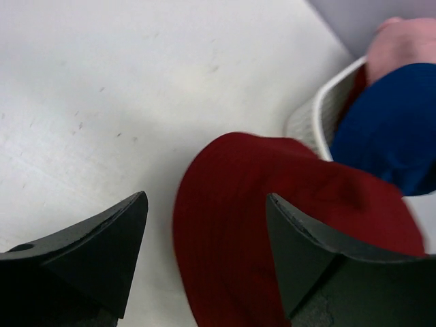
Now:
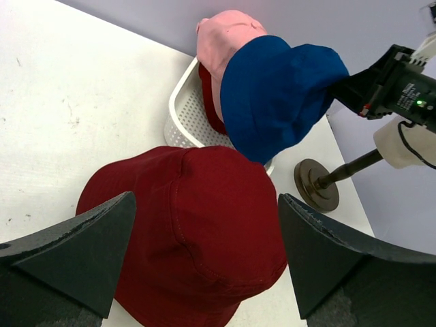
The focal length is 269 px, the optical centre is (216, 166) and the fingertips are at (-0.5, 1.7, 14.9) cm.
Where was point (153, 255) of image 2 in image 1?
[262, 269]
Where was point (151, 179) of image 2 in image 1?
[300, 183]
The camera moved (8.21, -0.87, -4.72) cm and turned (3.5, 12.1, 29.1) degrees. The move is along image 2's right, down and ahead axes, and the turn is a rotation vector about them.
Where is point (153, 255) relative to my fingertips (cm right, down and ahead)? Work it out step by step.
In image 1: (262, 269)
Lens distortion: small
Corrected for the turn = (262, 269) rotated by (-3.5, -12.1, -29.1) degrees = (255, 263)
Shift in x = 255 - 153 = 102 px
Pixels from centre = 255 - 216 = 39 px
Depth = (focal length × move right - pixels from centre × move ahead) / shift = (269 × 8.21 - 39 × (-4.72)) / 102 = (2208.49 - (-184.08)) / 102 = 2392.57 / 102 = 23.5 cm
Right of the camera = (x - centre x) × depth / focal length = (153 - 216) × 23.5 / 269 = -5.5 cm
Down from the camera = (y - centre y) × depth / focal length = (255 - 166) × 23.5 / 269 = 7.8 cm
From the fingertips = (right, down, depth) - fingertips = (-5.5, 7.8, 23.5) - (-0.5, 1.7, 14.9) = (-5.0, 6.1, 8.6) cm
If I closed now, would that point be between the fingertips? no
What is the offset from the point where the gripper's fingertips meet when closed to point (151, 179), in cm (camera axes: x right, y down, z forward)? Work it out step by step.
In image 1: (300, 183)
Lens distortion: small
Corrected for the turn = (300, 183) rotated by (-3.5, -12.1, -29.1) degrees = (245, 170)
Shift in x = 245 - 151 = 94 px
Pixels from centre = 245 - 216 = 29 px
Depth = (focal length × move right - pixels from centre × move ahead) / shift = (269 × 8.21 - 29 × (-4.72)) / 94 = (2208.49 - (-136.88)) / 94 = 2345.37 / 94 = 25.0 cm
Right of the camera = (x - centre x) × depth / focal length = (151 - 216) × 25.0 / 269 = -6.0 cm
Down from the camera = (y - centre y) × depth / focal length = (179 - 166) × 25.0 / 269 = 1.2 cm
From the fingertips = (right, down, depth) - fingertips = (-6.0, 1.2, 25.0) - (-0.5, 1.7, 14.9) = (-5.5, -0.5, 10.1) cm
If I closed now, would that point be between the fingertips? no
